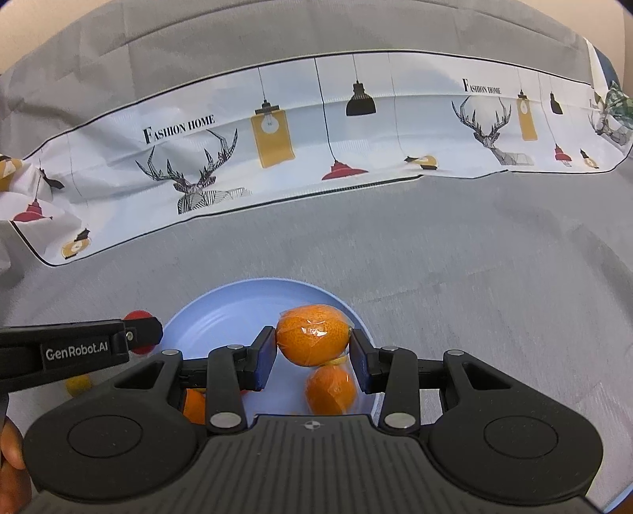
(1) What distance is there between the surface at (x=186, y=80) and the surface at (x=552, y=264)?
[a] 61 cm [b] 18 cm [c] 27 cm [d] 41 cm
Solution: [a]
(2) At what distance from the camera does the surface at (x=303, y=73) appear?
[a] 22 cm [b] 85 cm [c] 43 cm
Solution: [c]
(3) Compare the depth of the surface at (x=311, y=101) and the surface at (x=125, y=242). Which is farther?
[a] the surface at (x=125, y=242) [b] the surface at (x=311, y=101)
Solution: [b]
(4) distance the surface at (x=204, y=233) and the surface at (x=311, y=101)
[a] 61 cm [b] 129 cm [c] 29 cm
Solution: [c]
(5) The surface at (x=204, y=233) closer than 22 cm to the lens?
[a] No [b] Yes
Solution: [a]
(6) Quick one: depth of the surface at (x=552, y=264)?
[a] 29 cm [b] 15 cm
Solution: [a]
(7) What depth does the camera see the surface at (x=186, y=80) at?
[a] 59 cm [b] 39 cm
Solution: [b]
